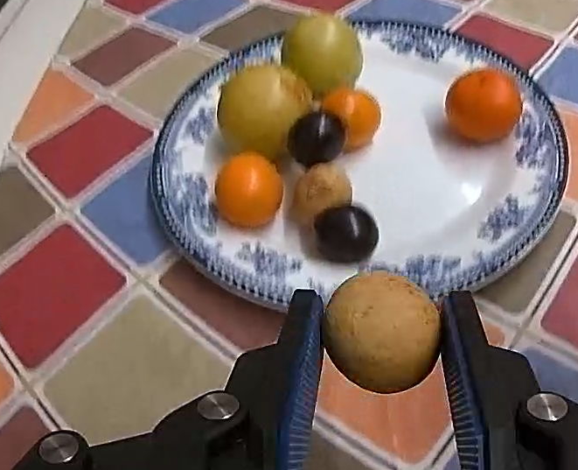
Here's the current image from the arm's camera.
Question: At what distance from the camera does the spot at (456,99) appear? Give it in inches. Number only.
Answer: 10.0

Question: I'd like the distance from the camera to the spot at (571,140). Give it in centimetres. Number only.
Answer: 26.3

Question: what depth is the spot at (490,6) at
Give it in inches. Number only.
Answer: 14.2

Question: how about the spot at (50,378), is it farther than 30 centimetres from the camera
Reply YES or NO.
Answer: NO.

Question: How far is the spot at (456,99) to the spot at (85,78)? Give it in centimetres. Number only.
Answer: 26.6

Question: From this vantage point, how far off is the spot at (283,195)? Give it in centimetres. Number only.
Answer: 25.1

